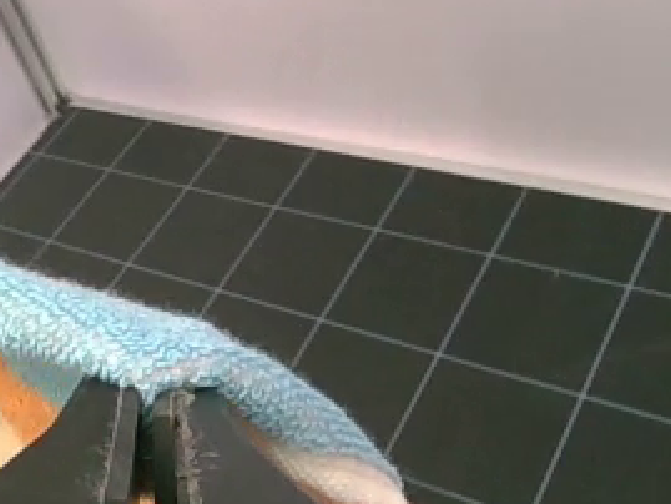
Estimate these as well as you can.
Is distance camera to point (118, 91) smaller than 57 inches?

Yes.

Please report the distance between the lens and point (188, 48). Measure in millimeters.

987 millimeters.

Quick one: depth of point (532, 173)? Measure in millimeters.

893 millimeters.

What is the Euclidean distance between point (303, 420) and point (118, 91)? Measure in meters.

1.012 meters.

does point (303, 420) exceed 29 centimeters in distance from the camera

No.

